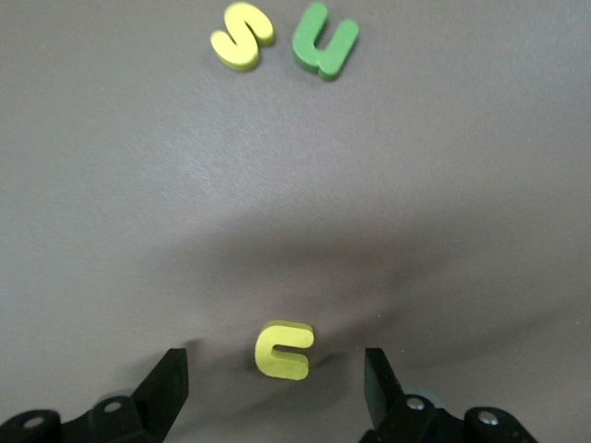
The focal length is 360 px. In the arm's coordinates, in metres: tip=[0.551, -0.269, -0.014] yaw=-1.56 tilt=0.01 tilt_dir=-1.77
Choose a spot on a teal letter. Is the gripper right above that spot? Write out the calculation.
Teal letter: at (327, 62)
Going straight down, the gripper lands at: (275, 360)
Offset right in the image ~ 0.024 m
Offset up in the image ~ 0.131 m
Image right, in the arm's axes = (cos(yaw), sin(yaw)) = (cos(-1.56), sin(-1.56)) = (0.011, -1.000)
Image up, in the arm's axes = (-sin(yaw), cos(yaw)) = (1.000, 0.011)
Move = offset right * image right + offset up * image up = 0.024 * (0.011, -1.000) + 0.131 * (1.000, 0.011) = (0.131, -0.023) m
Goal = tip + move = (0.551, -0.269) + (0.131, -0.023) = (0.682, -0.292) m
Distance to move = sqrt(0.131**2 + (-0.023)**2) = 0.133 m
Lined up (within 0.02 m)? 0.133 >= 0.02, so no
